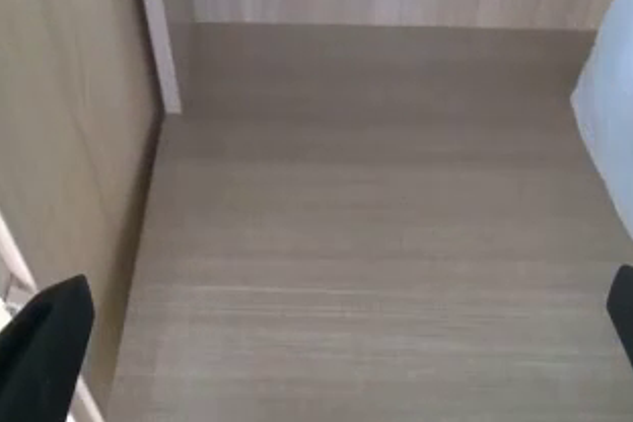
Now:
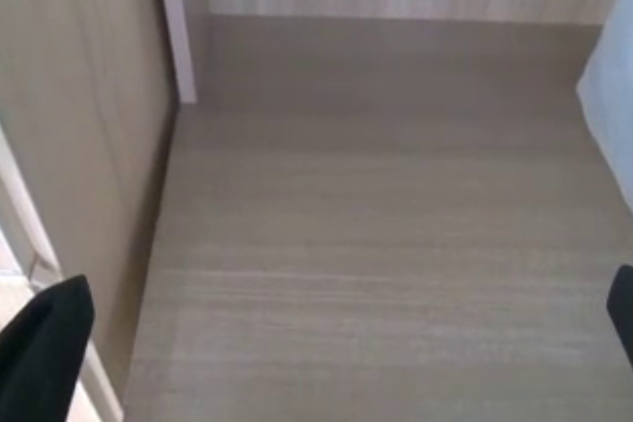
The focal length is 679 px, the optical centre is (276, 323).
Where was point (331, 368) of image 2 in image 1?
[317, 385]
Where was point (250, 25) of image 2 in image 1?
[238, 33]
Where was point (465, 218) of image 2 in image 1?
[454, 229]
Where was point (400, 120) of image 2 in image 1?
[389, 130]
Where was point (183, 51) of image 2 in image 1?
[168, 62]
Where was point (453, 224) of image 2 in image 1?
[442, 236]
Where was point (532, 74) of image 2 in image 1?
[523, 81]
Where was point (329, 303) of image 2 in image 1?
[316, 318]
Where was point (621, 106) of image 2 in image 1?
[612, 116]
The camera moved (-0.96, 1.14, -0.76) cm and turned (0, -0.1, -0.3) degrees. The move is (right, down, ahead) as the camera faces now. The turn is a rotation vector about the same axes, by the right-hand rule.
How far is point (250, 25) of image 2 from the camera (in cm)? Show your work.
Same point in image 1: (238, 33)
Lens distortion: small
Without the rotation = (238, 33) rotated by (0, 0.1, 0.3) degrees = (241, 33)
Disparity in x = 241 - 250 = -9 px, too small to triangulate
Estimated depth ≈ 67.9 cm
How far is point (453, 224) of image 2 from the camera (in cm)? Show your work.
Same point in image 1: (442, 236)
Lens distortion: small
Without the rotation = (442, 236) rotated by (0, 0.1, 0.3) degrees = (444, 237)
Disparity in y = 237 - 224 = 13 px
Pixels from centre = 237 - 323 = -86 px
Depth = (focal length · move down - pixels from centre · move ahead) / disparity = (679 · 1.14 - (-86) · (-0.76)) / 13 = (774.06 - 65.36) / 13 = 708.7 / 13 = 54.5 cm
